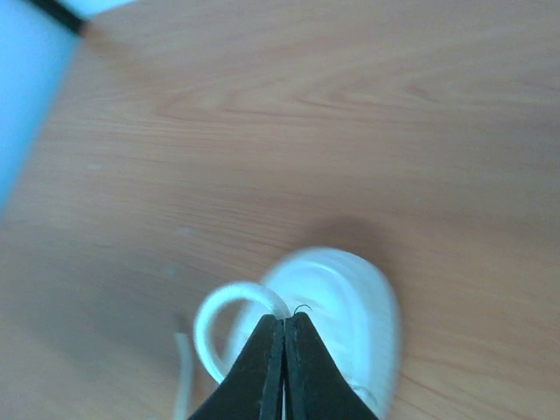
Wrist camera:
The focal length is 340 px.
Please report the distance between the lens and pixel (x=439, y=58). 25.2 cm.
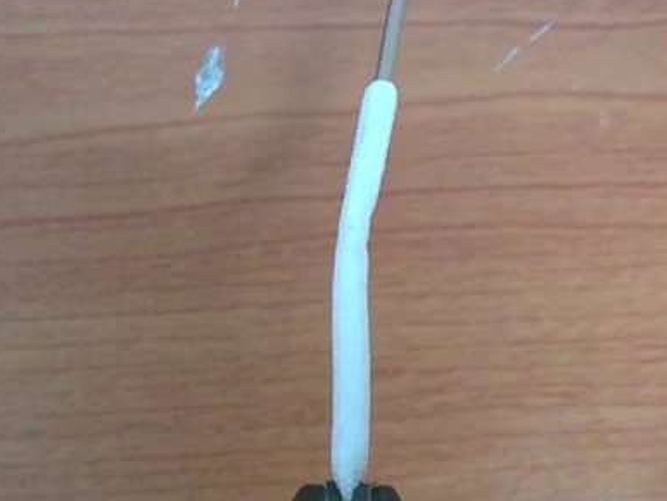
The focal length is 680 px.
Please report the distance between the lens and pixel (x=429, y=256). 13.5 cm.
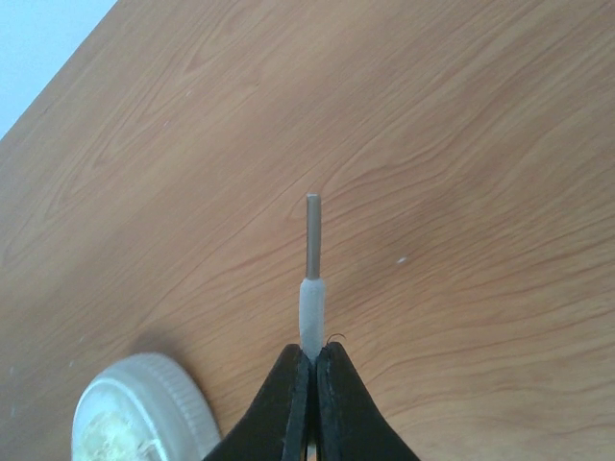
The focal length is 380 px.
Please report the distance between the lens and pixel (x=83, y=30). 46.5 cm.
